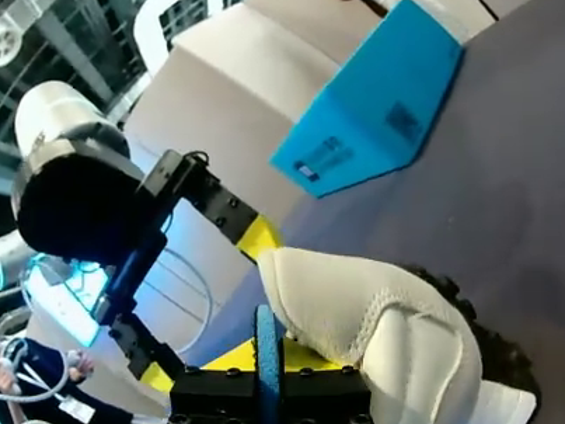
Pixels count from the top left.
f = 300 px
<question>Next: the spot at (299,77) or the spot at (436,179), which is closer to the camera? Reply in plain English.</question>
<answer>The nearer one is the spot at (436,179).</answer>
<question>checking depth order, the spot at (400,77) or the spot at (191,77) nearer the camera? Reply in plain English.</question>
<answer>The spot at (400,77) is closest.</answer>
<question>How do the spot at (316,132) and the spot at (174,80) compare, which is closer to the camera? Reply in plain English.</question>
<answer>I'd say the spot at (316,132).</answer>
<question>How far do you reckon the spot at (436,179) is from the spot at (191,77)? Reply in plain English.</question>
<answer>Estimated: 1.71 m.</answer>
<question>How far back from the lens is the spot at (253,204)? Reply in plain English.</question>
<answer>About 1.89 m.</answer>
